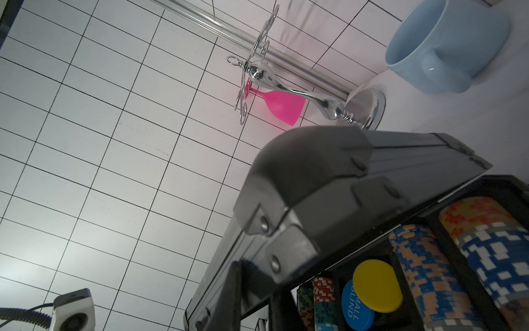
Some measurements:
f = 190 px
1. In the wrist-mounted camera's picture, how far above or below the tool's aim does the light blue mug located at <450, 36> appear in meters?
up 0.118
2. What's the camera's distance to the light blue mug located at <450, 36> in meters? Leave out the unit.
0.232
3. Operator check: the light blue mug located at <450, 36> left or right of TCP?
right
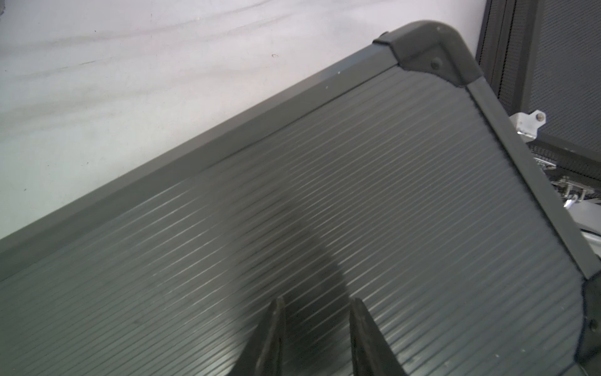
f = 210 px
4. In the wrist-mounted camera's picture, how far above or below the tool's aim does the large ribbed black case located at <372, 188> appear in meters?
up 0.038
5. What's the camera's distance to the large ribbed black case located at <372, 188> in meters? Leave out the unit.
0.111
6. Operator check: the large ribbed black case located at <372, 188> left or right of TCP?
right
